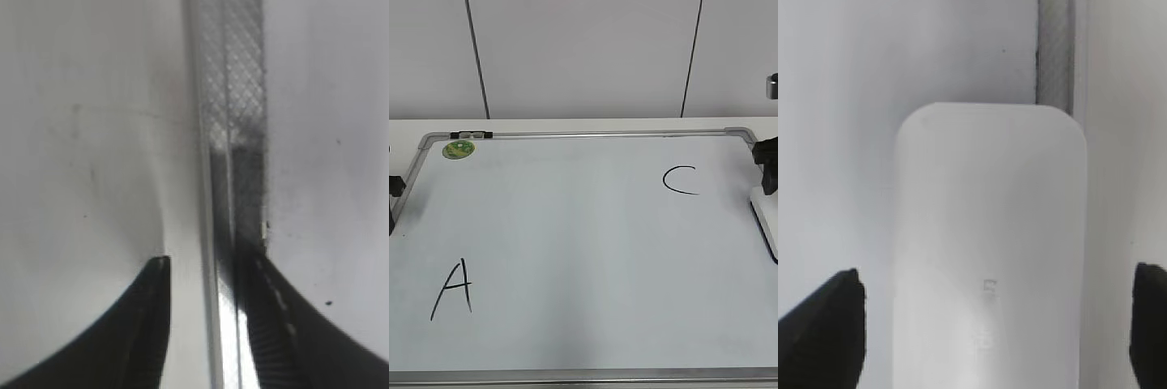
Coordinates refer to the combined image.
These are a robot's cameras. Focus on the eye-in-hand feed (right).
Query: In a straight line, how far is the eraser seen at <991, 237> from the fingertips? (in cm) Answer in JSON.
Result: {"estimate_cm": 4.5}
